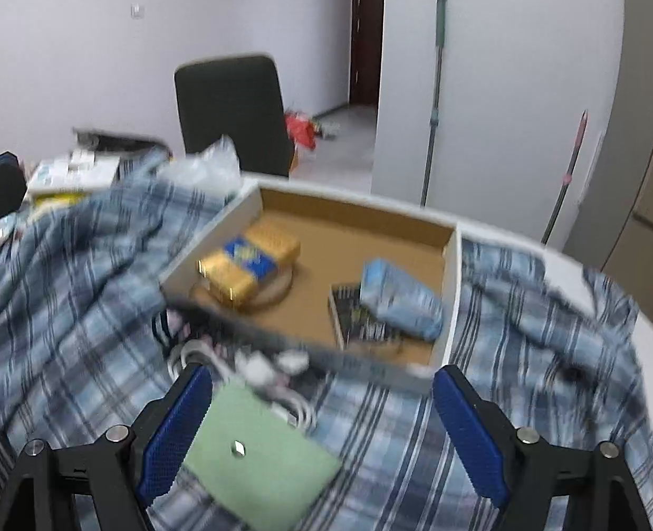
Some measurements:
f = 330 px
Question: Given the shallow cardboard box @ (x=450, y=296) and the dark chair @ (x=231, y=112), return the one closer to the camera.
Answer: shallow cardboard box

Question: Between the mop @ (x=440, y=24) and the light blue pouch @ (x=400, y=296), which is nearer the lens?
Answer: light blue pouch

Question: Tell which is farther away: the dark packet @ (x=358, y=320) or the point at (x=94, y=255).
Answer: point at (x=94, y=255)

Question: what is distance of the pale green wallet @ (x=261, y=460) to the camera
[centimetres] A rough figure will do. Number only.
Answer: 17

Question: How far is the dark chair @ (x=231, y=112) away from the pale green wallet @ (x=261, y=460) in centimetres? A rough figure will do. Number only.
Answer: 106

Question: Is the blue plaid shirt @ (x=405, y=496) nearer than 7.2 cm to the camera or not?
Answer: no

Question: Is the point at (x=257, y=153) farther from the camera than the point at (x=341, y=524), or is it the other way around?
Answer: point at (x=257, y=153)

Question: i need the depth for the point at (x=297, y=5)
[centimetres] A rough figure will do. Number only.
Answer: 225

